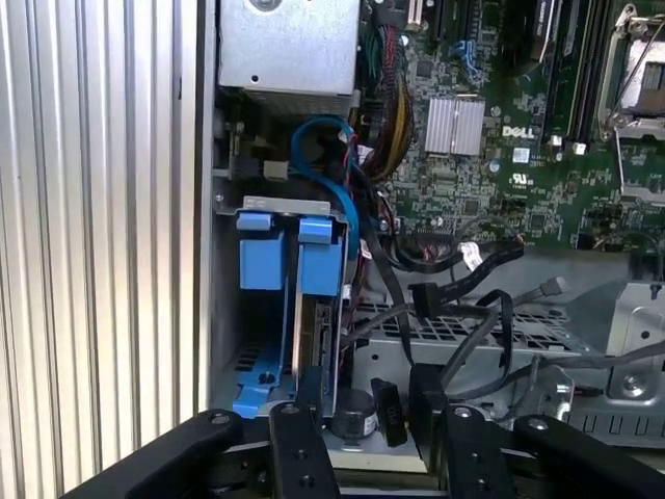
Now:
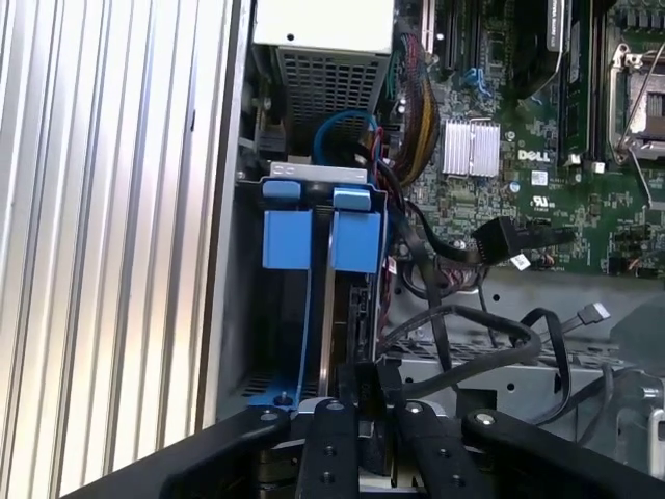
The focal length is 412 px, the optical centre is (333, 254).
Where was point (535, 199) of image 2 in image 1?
[515, 176]
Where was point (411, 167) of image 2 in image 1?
[387, 162]
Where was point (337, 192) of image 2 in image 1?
[302, 224]
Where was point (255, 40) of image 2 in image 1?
[220, 82]
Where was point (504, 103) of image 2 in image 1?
[493, 75]
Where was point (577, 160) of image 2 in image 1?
[558, 142]
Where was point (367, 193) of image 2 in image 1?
[329, 224]
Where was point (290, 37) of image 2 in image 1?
[254, 79]
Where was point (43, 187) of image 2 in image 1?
[43, 161]
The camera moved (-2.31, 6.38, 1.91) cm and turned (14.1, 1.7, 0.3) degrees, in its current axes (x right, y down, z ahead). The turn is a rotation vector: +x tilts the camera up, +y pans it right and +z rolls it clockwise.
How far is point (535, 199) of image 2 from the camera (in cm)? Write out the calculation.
Match in image 1: (515, 176)
Lens distortion: small
Without the rotation = (515, 176) rotated by (-14.1, -1.7, -0.3) degrees = (498, 278)
Disparity in y = 278 - 199 = 79 px
Pixels from centre = 278 - 254 = 24 px
Depth = (focal length * move down - pixels from centre * move ahead) / disparity = (412 * 6.38 - 24 * 1.91) / 79 = (2628.56 - 45.84) / 79 = 2582.72 / 79 = 32.7 cm
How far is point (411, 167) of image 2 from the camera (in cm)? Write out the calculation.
Match in image 1: (387, 162)
Lens distortion: small
Without the rotation = (387, 162) rotated by (-14.1, -1.7, -0.3) degrees = (373, 265)
Disparity in y = 265 - 167 = 98 px
Pixels from centre = 265 - 254 = 11 px
Depth = (focal length * move down - pixels from centre * move ahead) / disparity = (412 * 6.38 - 11 * 1.91) / 98 = (2628.56 - 21.01) / 98 = 2607.55 / 98 = 26.6 cm
